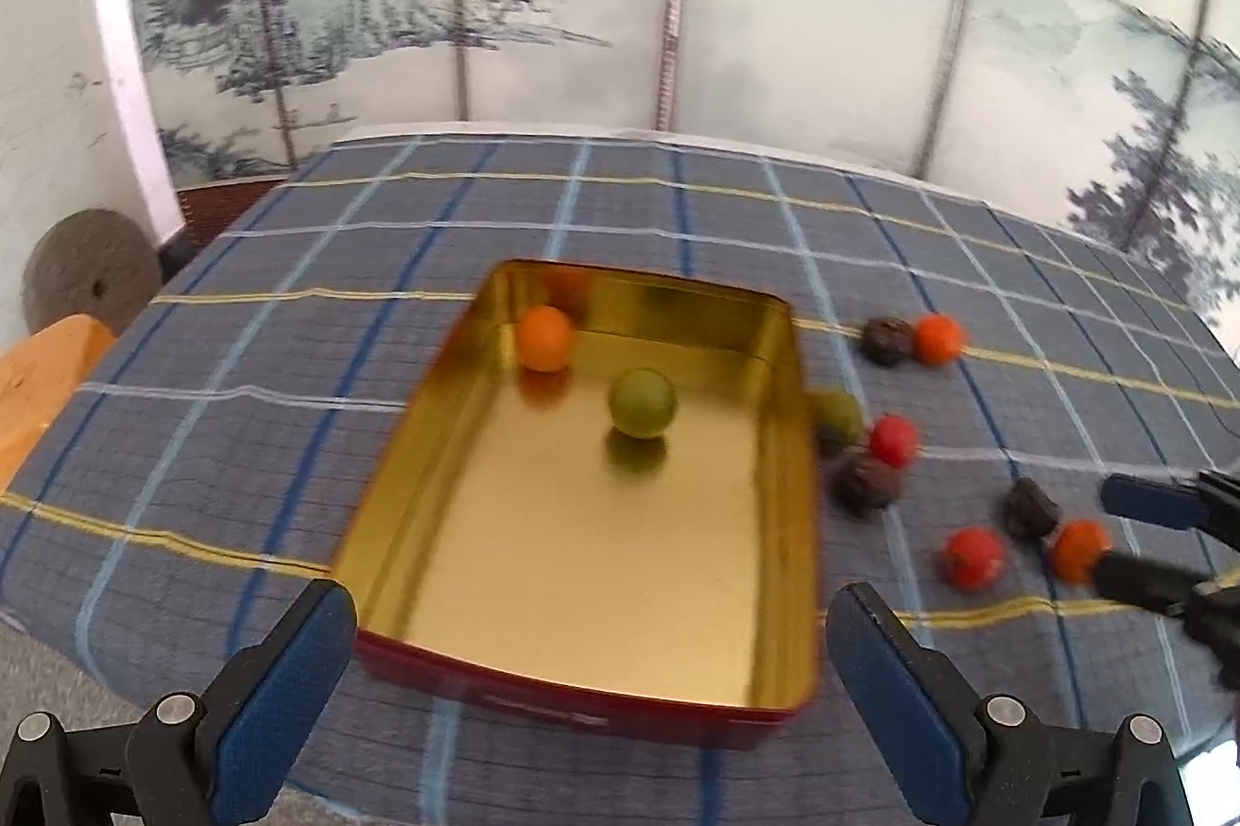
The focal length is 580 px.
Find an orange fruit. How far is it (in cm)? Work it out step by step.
Location: (541, 335)
Opposite edges: (544, 305), (544, 371)
Apparent size = 371 - 305 = 66 px
Actual size ≈ 3.7 cm
Depth = focal length × actual size / apparent size = 580 × 3.7 / 66 = 32.5 cm
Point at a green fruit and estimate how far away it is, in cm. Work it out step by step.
Location: (641, 398)
Opposite edges: (642, 368), (642, 438)
Apparent size = 438 - 368 = 70 px
Actual size ≈ 3.5 cm
Depth = focal length × actual size / apparent size = 580 × 3.5 / 70 = 29.0 cm
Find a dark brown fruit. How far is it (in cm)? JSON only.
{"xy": [1029, 513], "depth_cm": 24.7}
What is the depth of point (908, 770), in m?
0.066
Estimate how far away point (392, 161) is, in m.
0.580
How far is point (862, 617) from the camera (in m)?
0.090
